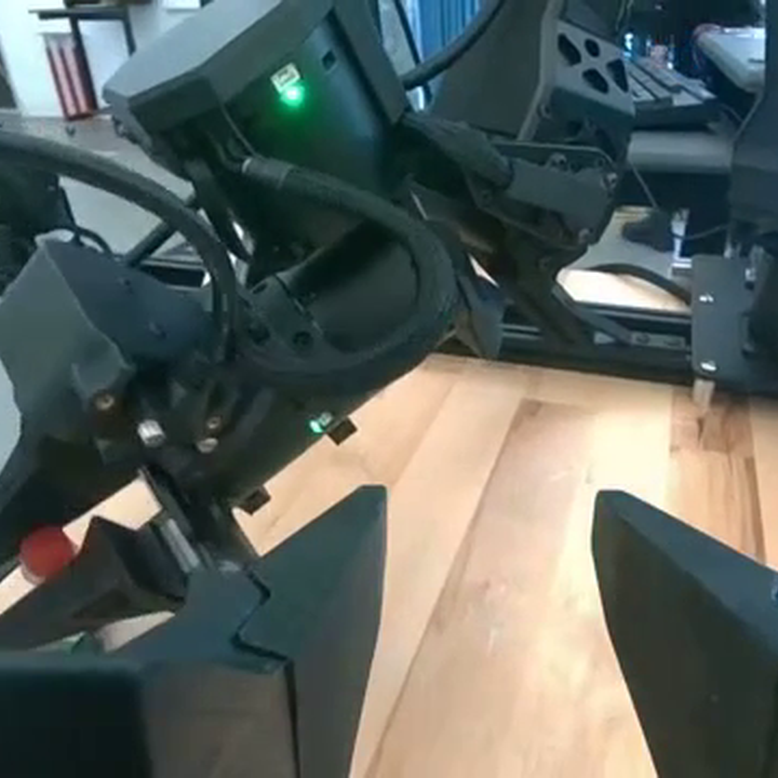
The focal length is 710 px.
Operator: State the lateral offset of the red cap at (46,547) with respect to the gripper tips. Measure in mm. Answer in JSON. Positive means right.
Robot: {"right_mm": -150}
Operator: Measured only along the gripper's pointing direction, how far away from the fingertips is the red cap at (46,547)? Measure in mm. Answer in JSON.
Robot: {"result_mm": 117}
